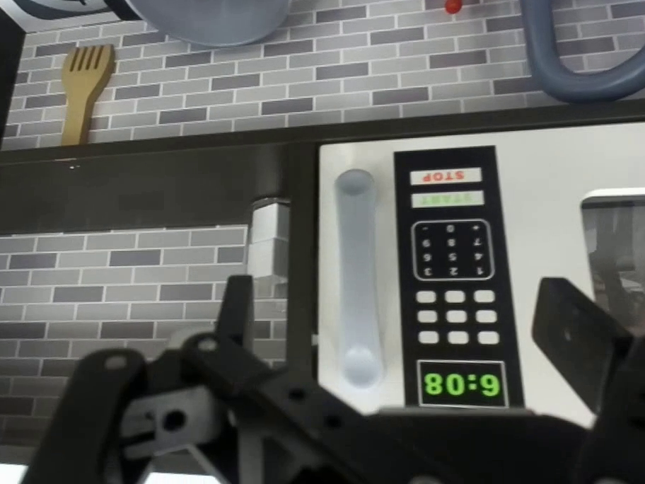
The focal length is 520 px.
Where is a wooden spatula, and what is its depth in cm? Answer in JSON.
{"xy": [90, 60], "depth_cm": 46.5}
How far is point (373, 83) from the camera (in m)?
0.405
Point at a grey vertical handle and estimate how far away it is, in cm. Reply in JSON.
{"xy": [361, 361], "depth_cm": 20.7}
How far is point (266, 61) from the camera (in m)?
0.431
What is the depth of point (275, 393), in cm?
9.1
